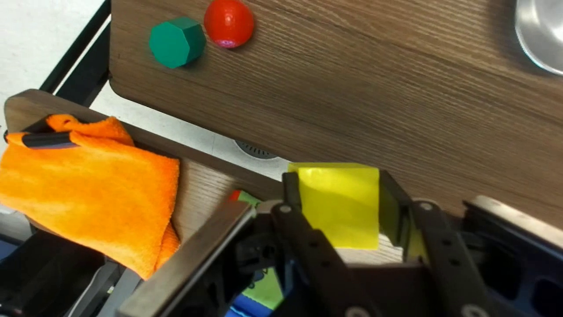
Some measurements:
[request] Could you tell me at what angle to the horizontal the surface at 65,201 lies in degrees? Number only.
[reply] 3
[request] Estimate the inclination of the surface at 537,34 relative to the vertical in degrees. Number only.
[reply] 58
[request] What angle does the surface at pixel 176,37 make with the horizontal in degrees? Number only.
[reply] 6
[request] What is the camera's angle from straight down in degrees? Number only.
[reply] 32
